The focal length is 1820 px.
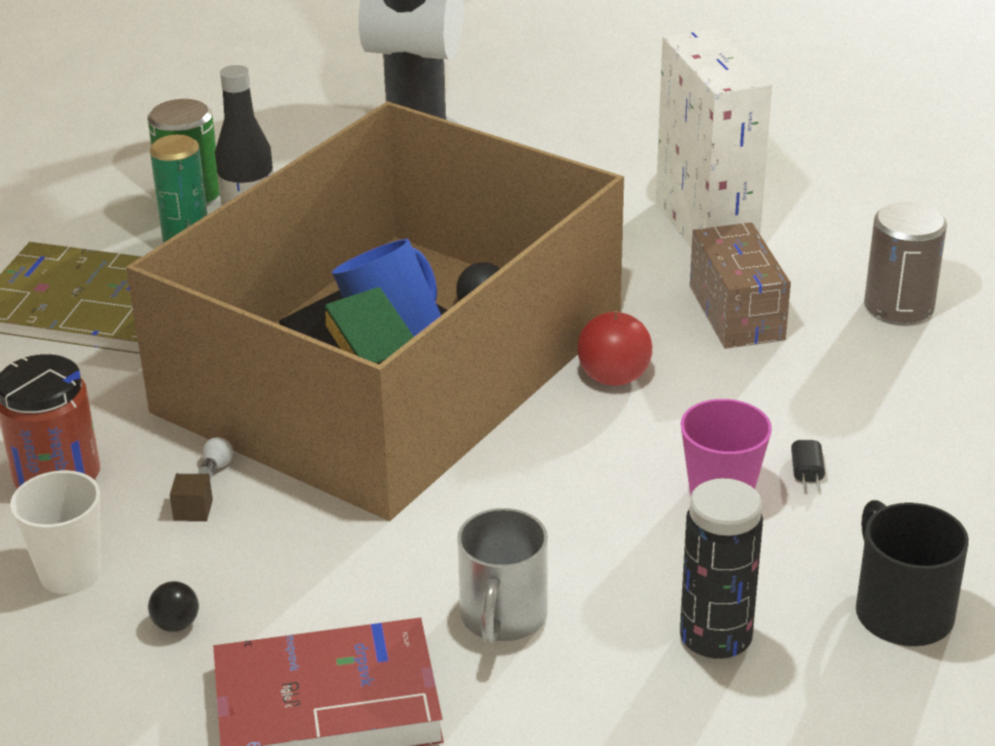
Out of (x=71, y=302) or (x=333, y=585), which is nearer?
(x=333, y=585)

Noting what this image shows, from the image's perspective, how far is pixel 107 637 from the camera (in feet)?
5.040

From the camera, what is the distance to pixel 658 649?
1514mm

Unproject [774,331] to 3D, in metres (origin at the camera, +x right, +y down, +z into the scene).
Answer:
(0.286, -0.043, 1.869)

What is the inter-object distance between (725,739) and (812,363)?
528 mm

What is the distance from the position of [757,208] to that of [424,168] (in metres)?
0.365

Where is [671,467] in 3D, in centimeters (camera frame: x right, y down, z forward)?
(16.4, 8.9, 171.1)

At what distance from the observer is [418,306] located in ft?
5.632

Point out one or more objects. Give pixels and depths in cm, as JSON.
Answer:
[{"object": "plug", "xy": [807, 460], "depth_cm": 168.5}, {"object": "jar", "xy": [721, 568], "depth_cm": 143.9}]

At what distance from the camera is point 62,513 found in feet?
5.246

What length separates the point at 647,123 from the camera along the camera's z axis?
2.269m

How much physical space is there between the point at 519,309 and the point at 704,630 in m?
0.394

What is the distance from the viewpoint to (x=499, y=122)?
2277mm

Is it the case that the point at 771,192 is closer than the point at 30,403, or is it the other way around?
the point at 30,403

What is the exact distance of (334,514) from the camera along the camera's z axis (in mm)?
1663

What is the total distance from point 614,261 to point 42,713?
740mm

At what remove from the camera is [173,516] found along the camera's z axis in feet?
5.431

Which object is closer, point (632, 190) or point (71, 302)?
point (71, 302)
